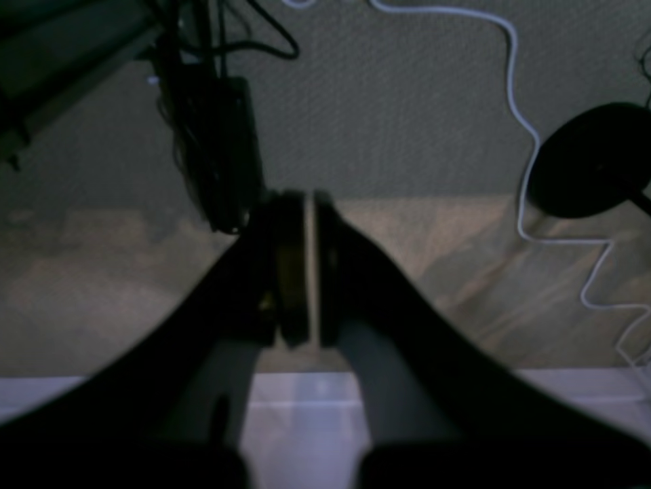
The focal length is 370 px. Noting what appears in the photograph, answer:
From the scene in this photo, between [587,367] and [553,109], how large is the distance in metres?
0.857

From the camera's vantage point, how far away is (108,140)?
22.19 inches

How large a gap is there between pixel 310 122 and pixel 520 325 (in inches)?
29.62

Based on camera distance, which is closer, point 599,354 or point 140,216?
point 140,216

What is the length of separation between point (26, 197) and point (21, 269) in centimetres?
18.5

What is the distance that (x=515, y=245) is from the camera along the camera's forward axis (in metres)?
0.793

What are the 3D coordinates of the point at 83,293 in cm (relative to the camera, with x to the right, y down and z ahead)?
(-50.9, 10.2, 75.5)

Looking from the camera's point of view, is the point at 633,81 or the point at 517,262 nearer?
the point at 633,81

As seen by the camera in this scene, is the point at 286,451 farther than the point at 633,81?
Yes

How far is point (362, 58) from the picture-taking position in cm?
53.9

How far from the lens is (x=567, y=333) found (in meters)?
1.002

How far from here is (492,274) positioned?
0.840 m

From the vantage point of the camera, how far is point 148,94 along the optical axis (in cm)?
52.7

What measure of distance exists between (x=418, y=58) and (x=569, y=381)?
1.022 meters

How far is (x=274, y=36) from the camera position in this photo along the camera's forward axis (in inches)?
20.11

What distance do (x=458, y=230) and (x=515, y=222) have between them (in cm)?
11.4

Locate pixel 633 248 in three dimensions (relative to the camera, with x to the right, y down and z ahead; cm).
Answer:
(66.3, 1.0, 82.9)

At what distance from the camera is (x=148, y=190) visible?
623 millimetres

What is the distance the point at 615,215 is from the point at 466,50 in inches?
19.22

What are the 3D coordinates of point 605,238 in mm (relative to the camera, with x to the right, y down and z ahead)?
(583, -12, 801)

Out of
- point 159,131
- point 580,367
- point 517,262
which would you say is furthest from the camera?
point 580,367

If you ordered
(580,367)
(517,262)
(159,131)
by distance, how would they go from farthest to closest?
(580,367) → (517,262) → (159,131)

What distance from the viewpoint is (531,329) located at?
977 millimetres
